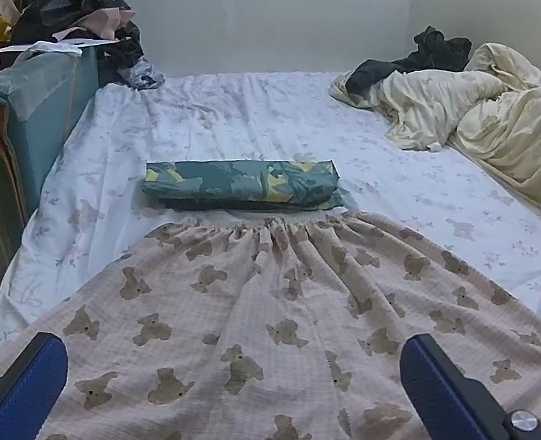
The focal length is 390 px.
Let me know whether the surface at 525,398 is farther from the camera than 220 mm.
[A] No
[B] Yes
[B] Yes
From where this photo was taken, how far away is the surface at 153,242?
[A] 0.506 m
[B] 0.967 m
[A] 0.506 m
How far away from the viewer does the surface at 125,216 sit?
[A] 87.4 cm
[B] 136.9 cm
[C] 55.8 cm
[C] 55.8 cm
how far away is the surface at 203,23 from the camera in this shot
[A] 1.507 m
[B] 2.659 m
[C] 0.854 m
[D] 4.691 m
[A] 1.507 m
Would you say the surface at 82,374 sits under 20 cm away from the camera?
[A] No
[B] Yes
[A] No
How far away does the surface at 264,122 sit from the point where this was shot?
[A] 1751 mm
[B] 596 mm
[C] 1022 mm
[C] 1022 mm
